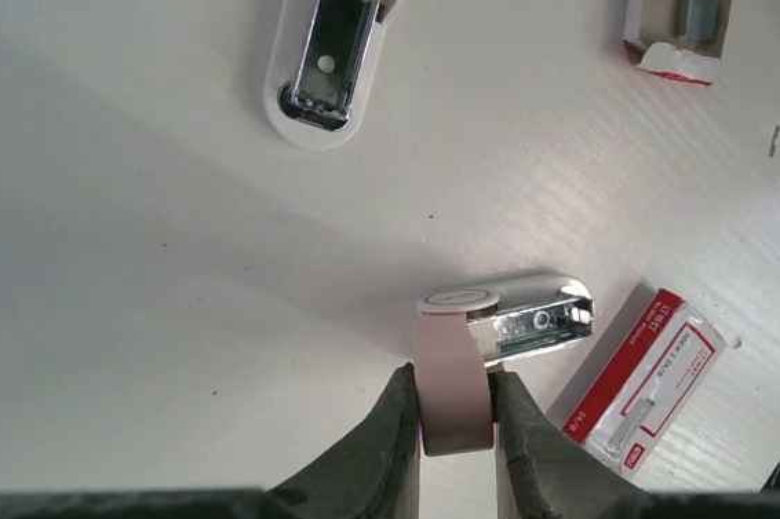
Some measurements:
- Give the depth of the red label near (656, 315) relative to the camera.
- about 22.0 cm
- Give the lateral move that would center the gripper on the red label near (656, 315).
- 7.2 cm right
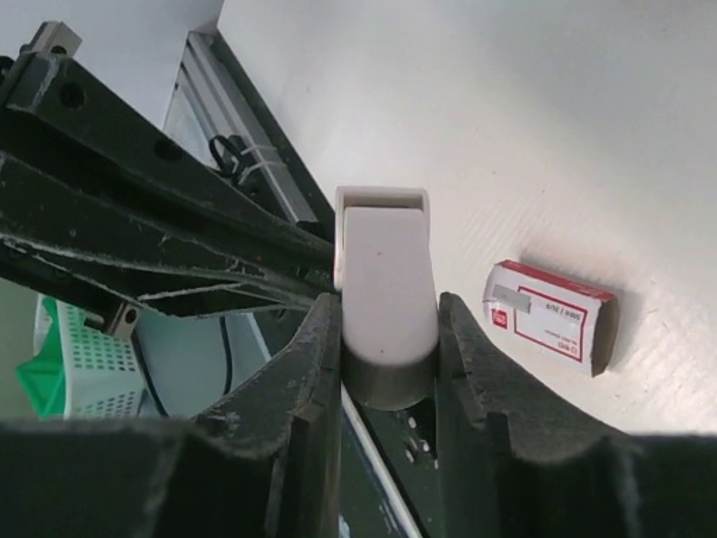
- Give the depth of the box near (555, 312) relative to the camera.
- about 28.6 cm
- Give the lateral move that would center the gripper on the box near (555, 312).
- 7.5 cm right
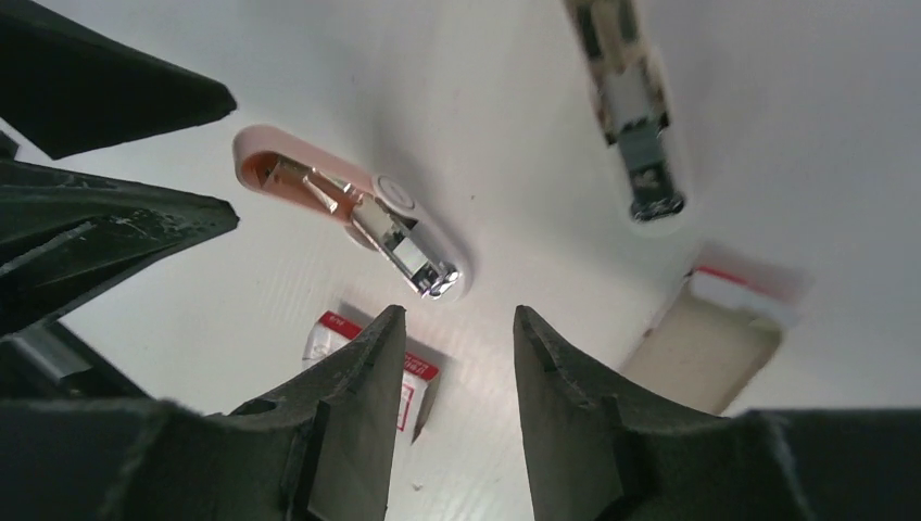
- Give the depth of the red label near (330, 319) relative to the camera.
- about 23.5 cm
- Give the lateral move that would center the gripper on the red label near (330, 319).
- 6.5 cm left
